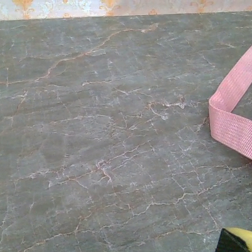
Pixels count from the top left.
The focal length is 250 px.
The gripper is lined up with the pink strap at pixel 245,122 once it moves 11.6 centimeters right and 1.0 centimeters up.
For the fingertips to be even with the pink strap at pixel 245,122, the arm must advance 11.2 centimeters.
